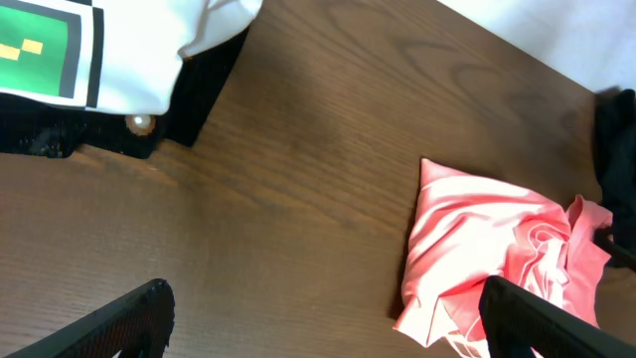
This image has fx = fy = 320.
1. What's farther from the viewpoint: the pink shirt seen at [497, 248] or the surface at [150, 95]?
pink shirt seen at [497, 248]
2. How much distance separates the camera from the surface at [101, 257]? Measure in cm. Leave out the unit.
25.1
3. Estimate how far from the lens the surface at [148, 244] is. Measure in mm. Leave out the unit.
266
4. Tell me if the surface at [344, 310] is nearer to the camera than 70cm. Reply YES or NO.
YES
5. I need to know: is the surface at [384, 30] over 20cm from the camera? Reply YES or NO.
YES
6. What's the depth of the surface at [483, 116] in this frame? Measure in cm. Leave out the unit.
45.7
